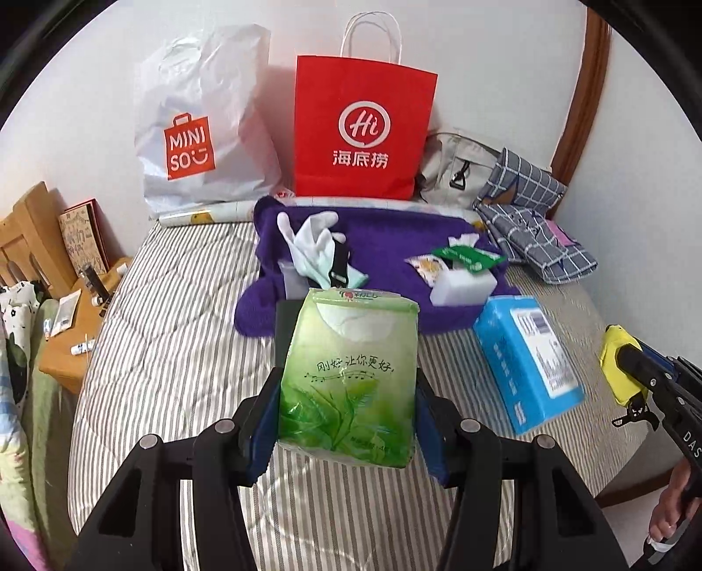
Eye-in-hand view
Find the distance between the green tissue pack at (351, 378) and the camera. (Unit: m) Round it. About 0.10 m.
Work out whether the red paper bag at (364, 128) or the white sponge block at (461, 286) is the more distant one. The red paper bag.
How much distance separates the camera from the purple towel at (386, 246), in m? Round it. About 0.40 m.
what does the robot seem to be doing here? It seems to be picking up or moving a green and white plastic-wrapped pack over the bed.
Camera distance of the blue tissue pack at (527, 360), in m? Round it. About 0.23 m.
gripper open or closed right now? It's partly open, with its jaws on either side of a pack.
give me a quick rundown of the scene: A bed with a striped cover has a purple cloth on it holding several small items, with shopping bags standing against the wall behind. A green and white plastic-wrapped pack is at the gripper in front, and a blue pack lies to the right. A wooden chair and small table are on the left, and a hand with another black device shows at the right edge.
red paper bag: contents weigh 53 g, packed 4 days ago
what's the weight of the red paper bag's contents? 53 g
